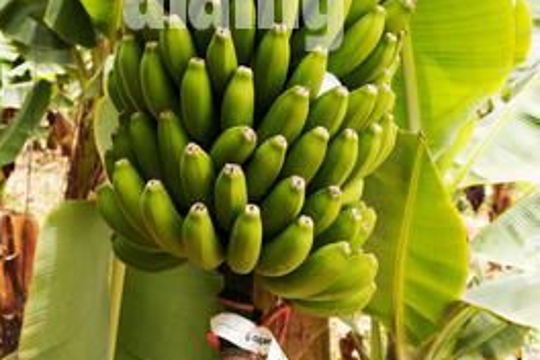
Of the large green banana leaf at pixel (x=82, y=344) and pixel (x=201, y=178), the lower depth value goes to pixel (x=201, y=178).
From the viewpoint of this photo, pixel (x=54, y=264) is 2.2 m away.
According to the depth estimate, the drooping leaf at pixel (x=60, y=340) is 2.2 m from the camera.
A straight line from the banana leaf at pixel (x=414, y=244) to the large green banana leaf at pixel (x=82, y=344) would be 0.6 m long.
